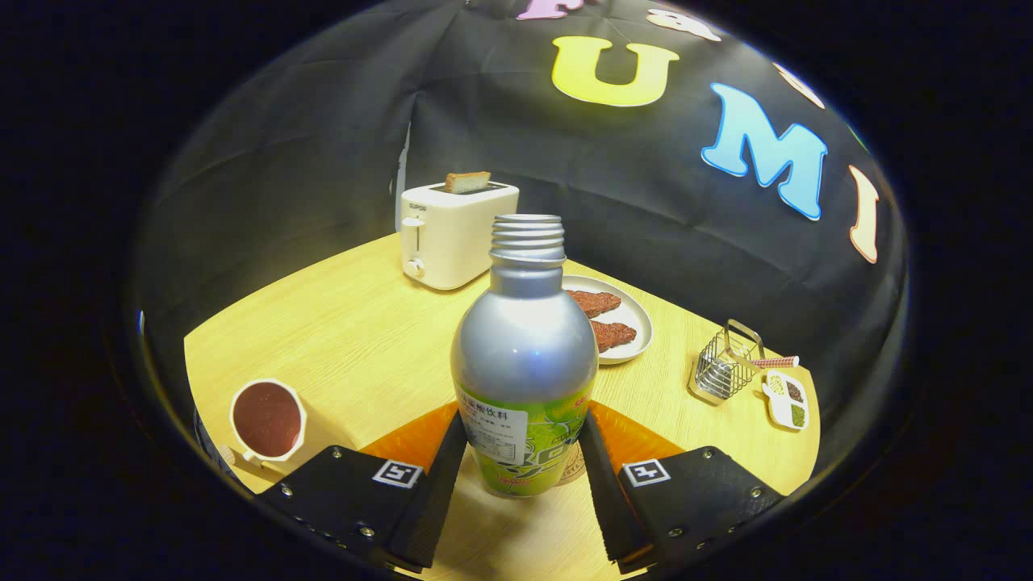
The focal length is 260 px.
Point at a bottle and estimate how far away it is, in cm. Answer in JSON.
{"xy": [524, 363], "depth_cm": 8.6}
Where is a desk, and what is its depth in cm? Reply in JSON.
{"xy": [355, 339], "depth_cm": 31.5}
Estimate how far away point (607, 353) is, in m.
0.341
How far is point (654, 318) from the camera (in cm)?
43.2
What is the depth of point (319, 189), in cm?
58.1
